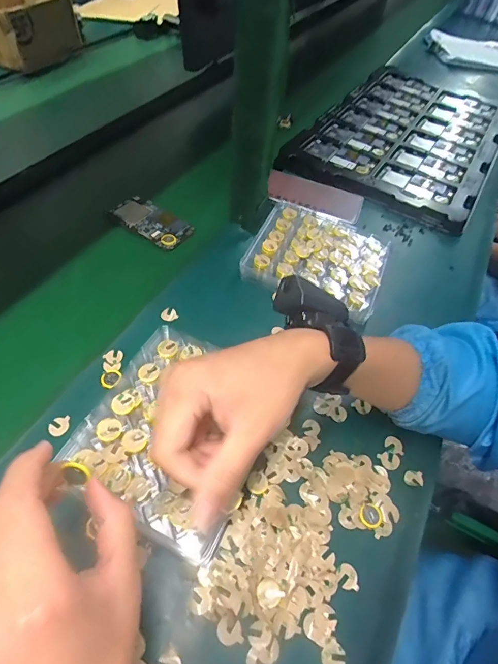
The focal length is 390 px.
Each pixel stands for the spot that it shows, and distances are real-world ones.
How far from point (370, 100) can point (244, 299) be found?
0.620m

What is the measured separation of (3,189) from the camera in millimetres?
913

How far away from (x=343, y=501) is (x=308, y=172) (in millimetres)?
538

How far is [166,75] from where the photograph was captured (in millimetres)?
1088

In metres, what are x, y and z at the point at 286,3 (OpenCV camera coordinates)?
(0.035, -0.305, 0.367)

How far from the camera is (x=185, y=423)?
0.798ft

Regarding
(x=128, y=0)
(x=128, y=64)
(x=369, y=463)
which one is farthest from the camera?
(x=128, y=0)

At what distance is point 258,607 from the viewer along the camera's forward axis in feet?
0.988

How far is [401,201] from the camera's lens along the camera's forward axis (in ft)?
2.091

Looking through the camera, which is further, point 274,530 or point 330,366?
point 274,530

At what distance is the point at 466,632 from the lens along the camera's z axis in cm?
39.6

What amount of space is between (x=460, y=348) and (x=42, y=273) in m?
1.006

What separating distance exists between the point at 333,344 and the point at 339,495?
0.501 ft

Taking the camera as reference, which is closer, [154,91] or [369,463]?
[369,463]

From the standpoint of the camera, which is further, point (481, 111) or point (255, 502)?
point (481, 111)

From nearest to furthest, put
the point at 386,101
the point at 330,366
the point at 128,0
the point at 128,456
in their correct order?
the point at 330,366, the point at 128,456, the point at 386,101, the point at 128,0

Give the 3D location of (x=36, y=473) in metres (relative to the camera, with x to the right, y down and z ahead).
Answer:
(-0.111, 0.074, 0.207)

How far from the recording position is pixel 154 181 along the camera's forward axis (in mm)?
933

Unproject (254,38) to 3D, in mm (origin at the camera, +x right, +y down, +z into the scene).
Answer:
(6, -285, 384)

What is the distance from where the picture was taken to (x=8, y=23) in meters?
0.775

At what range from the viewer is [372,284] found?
19.35 inches

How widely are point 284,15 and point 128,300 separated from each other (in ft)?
1.196

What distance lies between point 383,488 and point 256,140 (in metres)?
0.408
